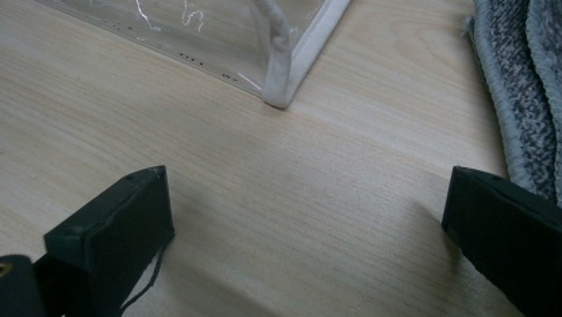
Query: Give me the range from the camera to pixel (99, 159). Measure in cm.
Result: 11.1 cm
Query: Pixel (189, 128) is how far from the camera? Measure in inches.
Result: 4.6 in
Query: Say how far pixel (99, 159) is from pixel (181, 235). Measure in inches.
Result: 1.8 in
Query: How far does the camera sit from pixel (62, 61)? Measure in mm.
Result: 134 mm
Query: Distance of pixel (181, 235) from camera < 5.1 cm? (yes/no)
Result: no
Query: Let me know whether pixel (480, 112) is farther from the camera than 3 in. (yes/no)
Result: yes
